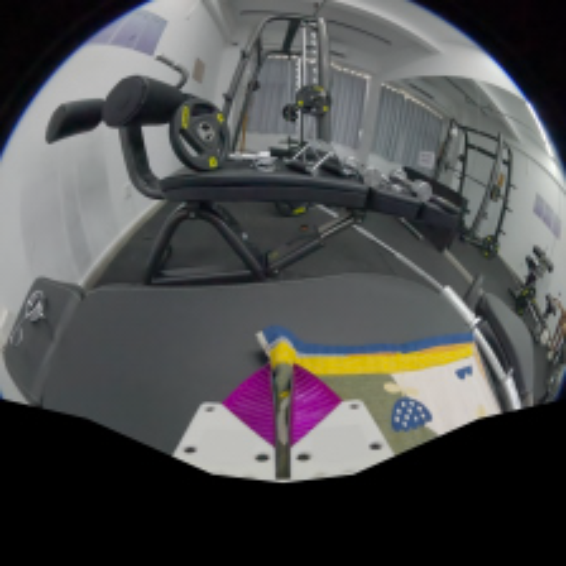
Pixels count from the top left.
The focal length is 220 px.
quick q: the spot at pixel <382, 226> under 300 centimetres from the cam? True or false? true
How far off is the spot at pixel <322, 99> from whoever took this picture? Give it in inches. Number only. 52.1
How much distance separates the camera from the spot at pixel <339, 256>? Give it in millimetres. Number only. 1480
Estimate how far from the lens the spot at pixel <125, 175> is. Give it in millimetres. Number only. 1073
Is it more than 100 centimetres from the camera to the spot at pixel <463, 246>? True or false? true
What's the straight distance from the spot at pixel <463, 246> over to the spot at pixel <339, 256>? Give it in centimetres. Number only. 249.0
